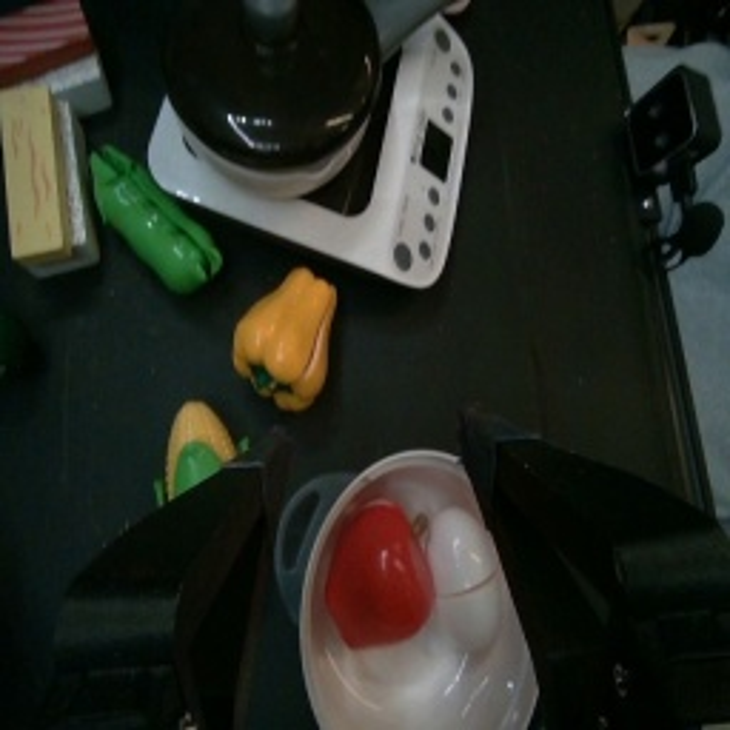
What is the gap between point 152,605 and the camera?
70mm

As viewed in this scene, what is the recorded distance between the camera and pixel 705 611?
0.237 feet

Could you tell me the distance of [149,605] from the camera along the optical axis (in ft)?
0.229

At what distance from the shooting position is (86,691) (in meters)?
0.067

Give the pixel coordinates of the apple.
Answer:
(380, 574)

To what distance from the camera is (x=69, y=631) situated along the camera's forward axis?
2.70 inches

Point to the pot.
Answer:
(457, 662)

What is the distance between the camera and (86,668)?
68 millimetres

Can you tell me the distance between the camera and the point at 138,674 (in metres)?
0.068

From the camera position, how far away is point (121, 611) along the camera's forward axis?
0.227 feet
